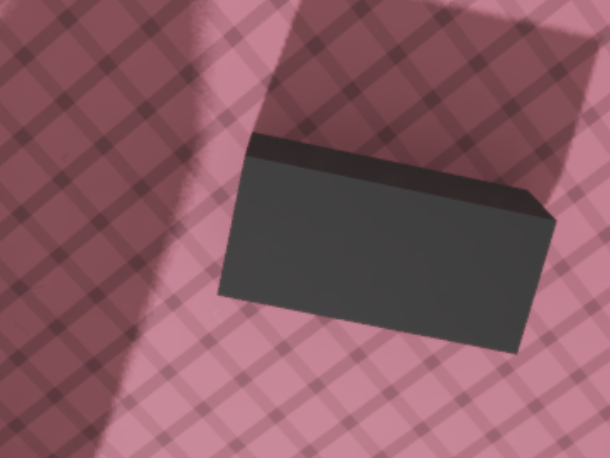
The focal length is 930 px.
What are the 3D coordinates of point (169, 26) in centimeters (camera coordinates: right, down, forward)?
(-3.1, -4.6, 21.4)

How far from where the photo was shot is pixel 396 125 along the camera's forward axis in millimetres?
220

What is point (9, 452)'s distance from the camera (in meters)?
0.244

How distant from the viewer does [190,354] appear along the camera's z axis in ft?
0.776

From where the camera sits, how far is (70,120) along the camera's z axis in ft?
0.721

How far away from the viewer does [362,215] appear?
0.649 feet

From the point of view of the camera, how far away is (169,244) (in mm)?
228

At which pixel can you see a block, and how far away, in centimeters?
(384, 244), 20.0 centimeters

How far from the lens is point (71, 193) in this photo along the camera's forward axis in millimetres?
225

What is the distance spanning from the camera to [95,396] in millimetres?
240
